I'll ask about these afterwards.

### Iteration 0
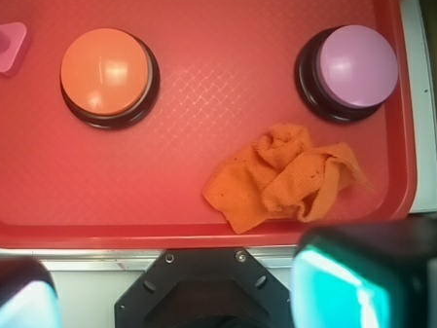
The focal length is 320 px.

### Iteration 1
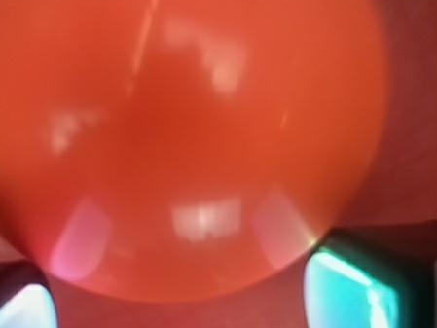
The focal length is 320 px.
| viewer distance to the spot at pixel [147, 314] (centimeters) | 8.2 |
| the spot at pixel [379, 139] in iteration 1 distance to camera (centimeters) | 8.1 |
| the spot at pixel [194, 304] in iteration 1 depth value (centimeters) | 8.3 |
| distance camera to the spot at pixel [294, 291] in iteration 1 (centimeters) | 8.6 |
